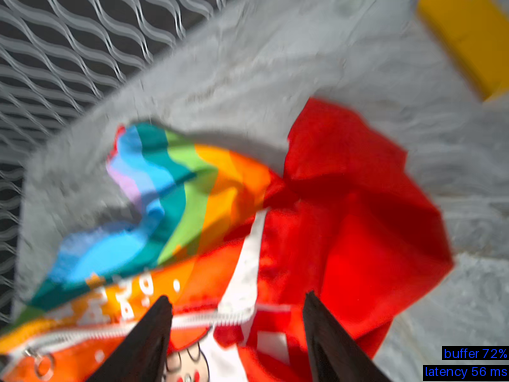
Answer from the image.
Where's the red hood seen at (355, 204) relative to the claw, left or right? Right.
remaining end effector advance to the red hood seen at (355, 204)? 5.9 cm.
